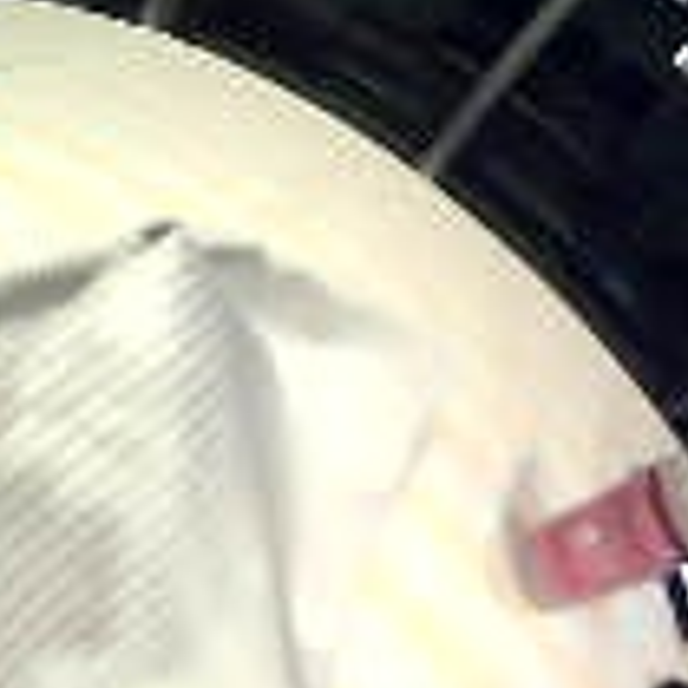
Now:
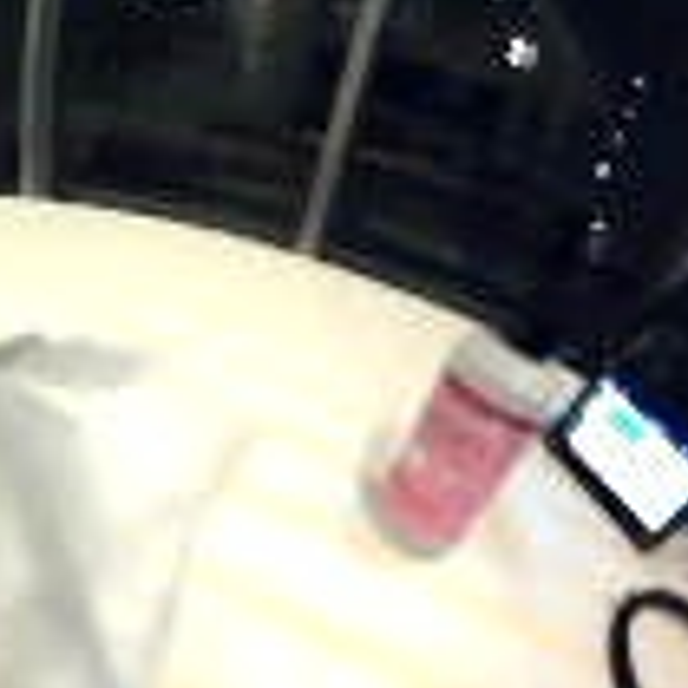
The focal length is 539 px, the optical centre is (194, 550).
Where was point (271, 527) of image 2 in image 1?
[432, 542]
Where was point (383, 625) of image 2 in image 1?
[499, 666]
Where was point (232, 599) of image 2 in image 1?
[395, 618]
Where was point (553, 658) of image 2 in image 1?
out of view
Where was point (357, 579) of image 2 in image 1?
[489, 615]
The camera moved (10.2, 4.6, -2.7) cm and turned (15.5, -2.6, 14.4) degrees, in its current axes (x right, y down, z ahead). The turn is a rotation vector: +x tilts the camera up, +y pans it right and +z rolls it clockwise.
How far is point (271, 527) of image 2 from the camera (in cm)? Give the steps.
In image 1: (432, 542)
Lens distortion: too large to triangulate
Depth: about 28.6 cm
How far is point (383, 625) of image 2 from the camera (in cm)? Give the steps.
In image 1: (499, 666)
Lens distortion: too large to triangulate
Depth: about 25.7 cm
